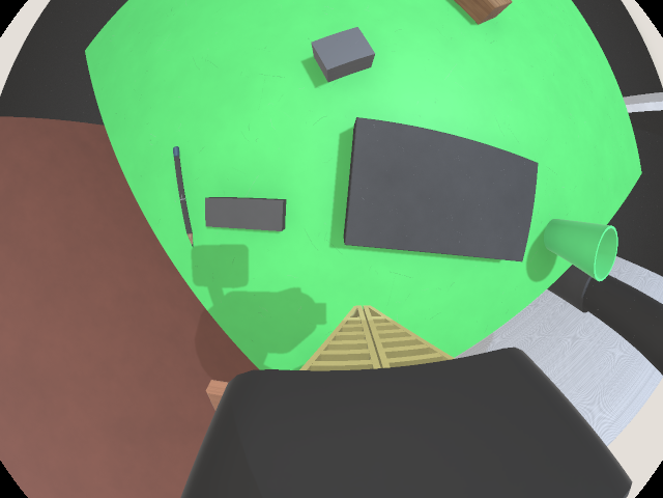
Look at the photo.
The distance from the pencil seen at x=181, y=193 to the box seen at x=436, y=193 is 0.272 m.
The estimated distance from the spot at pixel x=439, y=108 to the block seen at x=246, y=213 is 0.236 m.
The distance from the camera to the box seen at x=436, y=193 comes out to 0.208 m.
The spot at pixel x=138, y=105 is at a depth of 0.214 m.
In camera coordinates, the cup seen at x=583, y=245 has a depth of 0.172 m.
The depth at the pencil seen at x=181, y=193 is 0.240 m.
